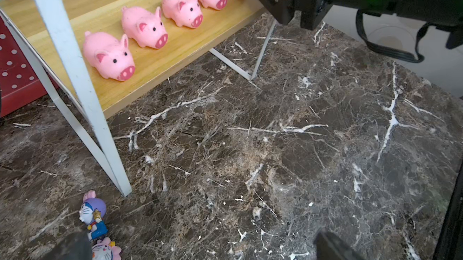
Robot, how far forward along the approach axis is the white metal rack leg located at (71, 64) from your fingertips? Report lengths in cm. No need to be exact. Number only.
8
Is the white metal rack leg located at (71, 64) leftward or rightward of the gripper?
left
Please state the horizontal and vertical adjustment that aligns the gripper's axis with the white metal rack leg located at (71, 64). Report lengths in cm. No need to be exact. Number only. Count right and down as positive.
[-8, -5]
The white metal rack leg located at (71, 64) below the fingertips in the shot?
no
